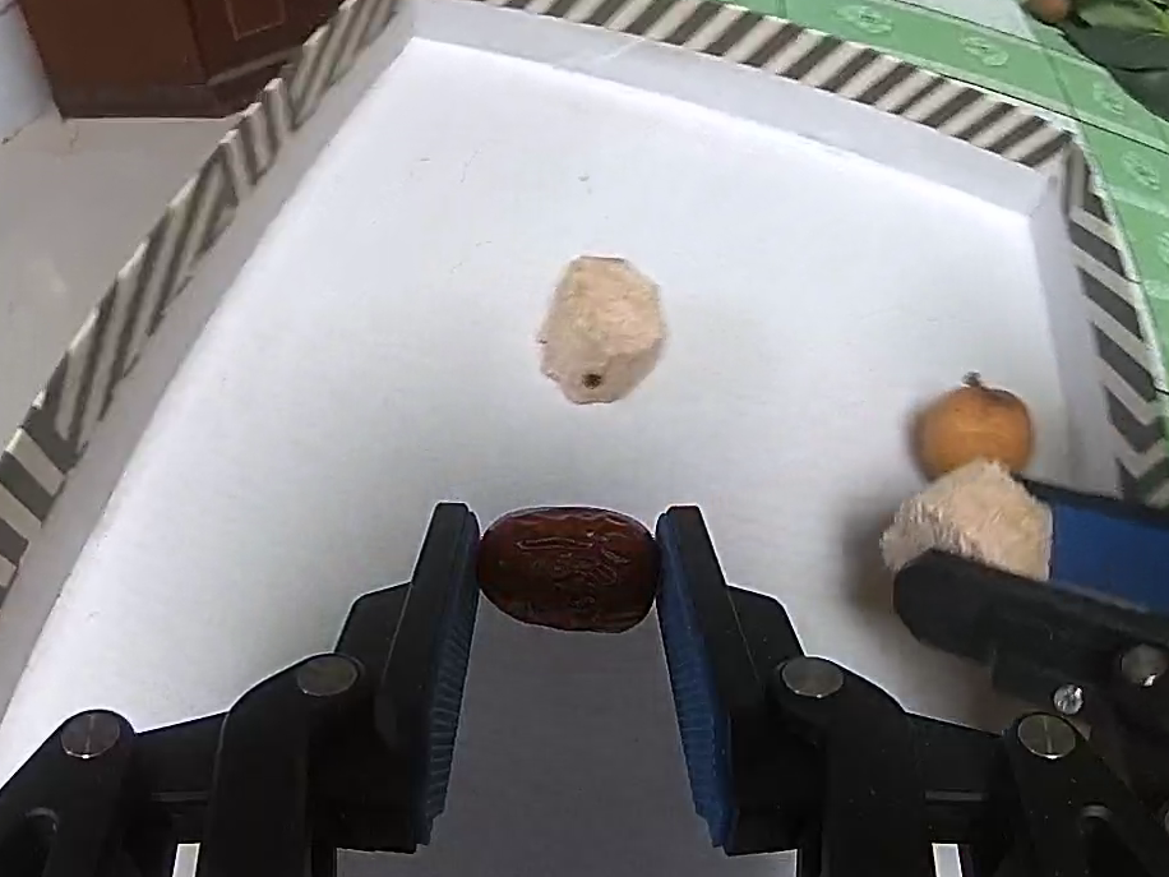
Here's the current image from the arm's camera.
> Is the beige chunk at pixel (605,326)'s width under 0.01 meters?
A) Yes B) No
B
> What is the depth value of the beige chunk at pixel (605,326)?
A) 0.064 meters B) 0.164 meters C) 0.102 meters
B
